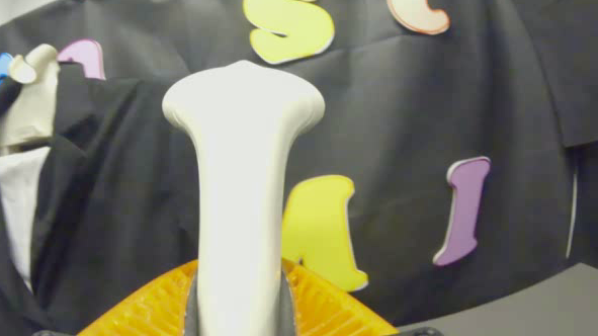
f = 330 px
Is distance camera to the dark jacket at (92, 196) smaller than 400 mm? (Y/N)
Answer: Y
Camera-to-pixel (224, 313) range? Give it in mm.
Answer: 108 mm
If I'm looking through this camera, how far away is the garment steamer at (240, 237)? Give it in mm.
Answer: 125 mm
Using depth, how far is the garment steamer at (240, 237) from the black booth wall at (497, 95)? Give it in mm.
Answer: 781 mm
